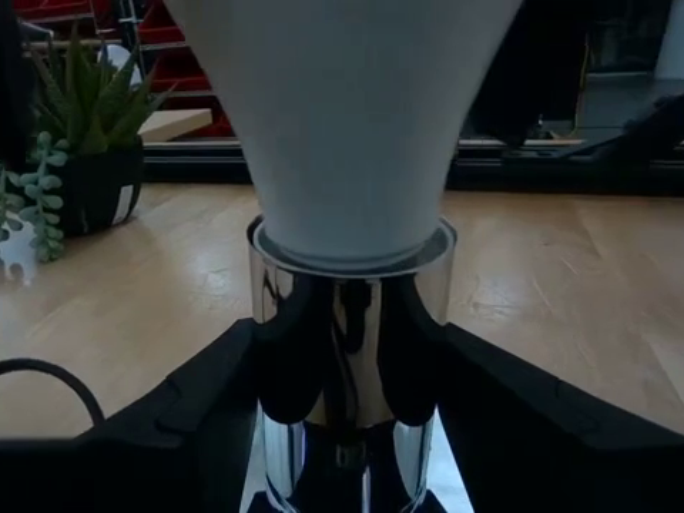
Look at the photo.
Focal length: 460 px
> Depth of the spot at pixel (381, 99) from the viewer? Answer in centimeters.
About 6.4 cm.
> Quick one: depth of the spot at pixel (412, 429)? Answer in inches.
It's roughly 3.7 in from the lens.
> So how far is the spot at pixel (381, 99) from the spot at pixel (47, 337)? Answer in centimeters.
Looks like 19.7 cm.
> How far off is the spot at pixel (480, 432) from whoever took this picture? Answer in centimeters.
Roughly 8.2 cm.
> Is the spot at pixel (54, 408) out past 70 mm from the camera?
yes
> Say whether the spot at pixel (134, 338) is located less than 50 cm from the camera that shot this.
yes
